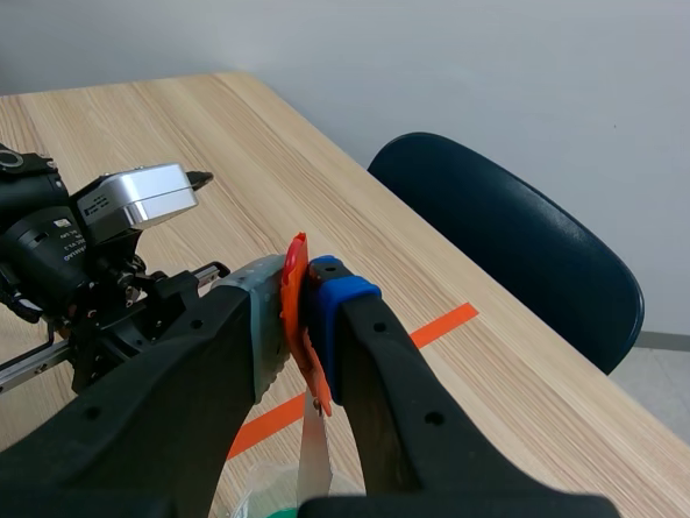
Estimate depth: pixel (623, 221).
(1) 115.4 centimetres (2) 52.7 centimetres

(1)

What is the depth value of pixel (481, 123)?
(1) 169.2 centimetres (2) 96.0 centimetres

(2)

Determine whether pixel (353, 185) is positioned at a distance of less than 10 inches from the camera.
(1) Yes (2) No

(2)

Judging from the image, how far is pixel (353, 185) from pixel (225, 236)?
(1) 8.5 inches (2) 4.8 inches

(1)

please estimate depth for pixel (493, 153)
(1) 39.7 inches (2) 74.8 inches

(1)

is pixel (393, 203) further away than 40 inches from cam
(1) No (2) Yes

(1)

